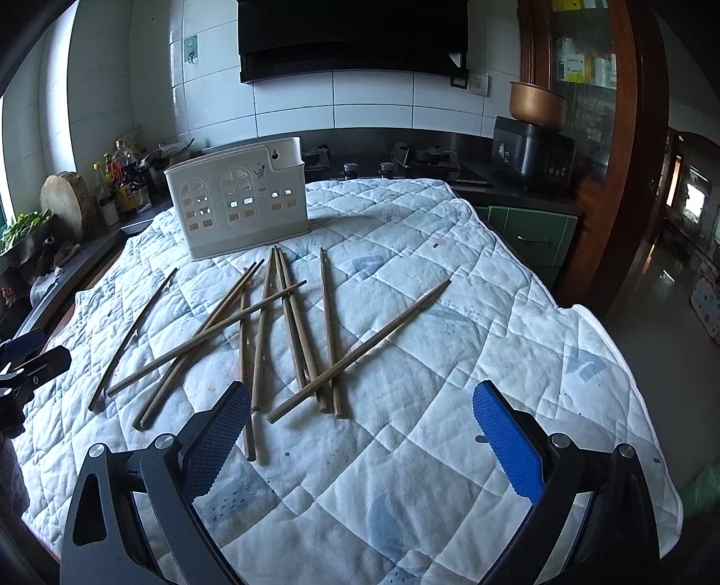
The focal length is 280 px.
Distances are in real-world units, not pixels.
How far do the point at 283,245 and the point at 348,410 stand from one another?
0.274 metres

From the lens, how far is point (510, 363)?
0.214 metres

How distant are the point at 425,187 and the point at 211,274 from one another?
49.6 centimetres

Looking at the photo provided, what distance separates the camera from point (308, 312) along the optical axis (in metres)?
0.274

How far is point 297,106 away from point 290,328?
109.6 centimetres

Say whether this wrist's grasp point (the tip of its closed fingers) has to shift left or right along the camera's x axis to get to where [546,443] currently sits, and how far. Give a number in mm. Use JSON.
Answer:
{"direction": "right", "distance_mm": 55}

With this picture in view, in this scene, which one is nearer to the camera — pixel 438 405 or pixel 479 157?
pixel 438 405

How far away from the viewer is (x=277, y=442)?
170 mm

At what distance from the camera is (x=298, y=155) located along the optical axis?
1.189 feet

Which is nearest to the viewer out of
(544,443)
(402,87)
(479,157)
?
(544,443)

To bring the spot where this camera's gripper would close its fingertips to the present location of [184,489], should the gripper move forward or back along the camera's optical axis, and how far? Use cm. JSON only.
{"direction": "back", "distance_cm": 7.7}

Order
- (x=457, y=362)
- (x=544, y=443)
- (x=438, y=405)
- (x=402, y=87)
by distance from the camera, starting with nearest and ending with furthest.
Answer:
(x=544, y=443)
(x=438, y=405)
(x=457, y=362)
(x=402, y=87)

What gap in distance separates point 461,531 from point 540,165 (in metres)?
0.971

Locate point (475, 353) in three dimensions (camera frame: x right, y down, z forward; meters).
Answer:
(0.103, 0.041, 0.227)

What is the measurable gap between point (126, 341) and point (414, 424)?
31.2 centimetres

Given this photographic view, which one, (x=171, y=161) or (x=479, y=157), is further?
(x=479, y=157)

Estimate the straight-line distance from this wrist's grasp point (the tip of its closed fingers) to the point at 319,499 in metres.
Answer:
0.087

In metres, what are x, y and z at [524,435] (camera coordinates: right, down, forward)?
(0.051, 0.039, 0.067)

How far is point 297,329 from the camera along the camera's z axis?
253 millimetres

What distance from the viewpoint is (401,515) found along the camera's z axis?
0.130m

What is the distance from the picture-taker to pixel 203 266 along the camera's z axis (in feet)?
1.142

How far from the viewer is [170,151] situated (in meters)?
0.776

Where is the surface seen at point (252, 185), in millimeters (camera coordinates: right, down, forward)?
(-143, -164, 329)

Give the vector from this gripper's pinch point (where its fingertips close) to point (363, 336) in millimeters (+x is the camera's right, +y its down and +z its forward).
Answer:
(3, -10, 119)

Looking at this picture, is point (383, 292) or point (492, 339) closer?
point (492, 339)

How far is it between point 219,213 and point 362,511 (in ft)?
1.234

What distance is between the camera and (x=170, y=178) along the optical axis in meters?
0.276
